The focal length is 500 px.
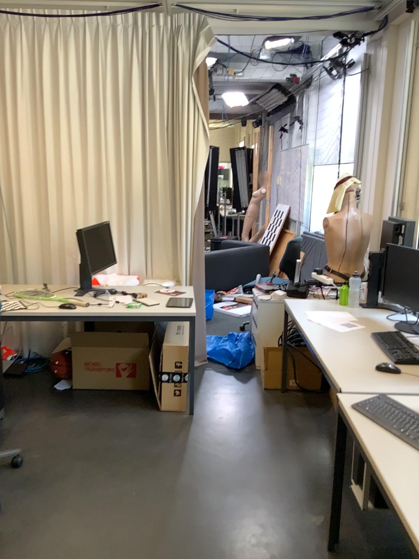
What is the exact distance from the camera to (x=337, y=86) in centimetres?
485

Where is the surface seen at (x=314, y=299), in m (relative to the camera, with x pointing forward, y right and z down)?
(3.82, 0.80, 0.15)

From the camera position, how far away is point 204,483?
2659mm

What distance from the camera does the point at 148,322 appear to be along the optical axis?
3.49m

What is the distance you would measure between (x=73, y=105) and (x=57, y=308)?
5.61ft

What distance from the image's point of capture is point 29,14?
371cm

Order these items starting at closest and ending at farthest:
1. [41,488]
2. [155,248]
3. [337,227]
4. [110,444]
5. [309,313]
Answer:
[41,488]
[110,444]
[309,313]
[337,227]
[155,248]

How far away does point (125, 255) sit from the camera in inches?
173

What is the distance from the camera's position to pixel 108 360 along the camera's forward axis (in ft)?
12.4

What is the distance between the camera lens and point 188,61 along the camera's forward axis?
151 inches

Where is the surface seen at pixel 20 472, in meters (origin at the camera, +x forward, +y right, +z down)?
(2.70, -1.02, 1.04)

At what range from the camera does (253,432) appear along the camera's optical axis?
10.5 feet

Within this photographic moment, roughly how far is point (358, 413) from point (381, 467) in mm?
360

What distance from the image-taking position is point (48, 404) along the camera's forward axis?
350cm

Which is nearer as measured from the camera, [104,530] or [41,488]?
[104,530]

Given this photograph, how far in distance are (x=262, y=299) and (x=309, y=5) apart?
91.5 inches

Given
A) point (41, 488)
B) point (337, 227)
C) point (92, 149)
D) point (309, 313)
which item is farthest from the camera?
point (92, 149)

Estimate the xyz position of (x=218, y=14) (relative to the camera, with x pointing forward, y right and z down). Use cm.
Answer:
(374, 7, -202)

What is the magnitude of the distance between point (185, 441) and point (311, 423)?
0.86 meters

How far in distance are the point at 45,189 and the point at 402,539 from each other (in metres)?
3.44

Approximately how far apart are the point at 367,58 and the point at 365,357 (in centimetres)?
283

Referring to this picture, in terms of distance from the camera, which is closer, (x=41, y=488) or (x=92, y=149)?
(x=41, y=488)

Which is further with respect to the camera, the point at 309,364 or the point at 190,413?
the point at 309,364
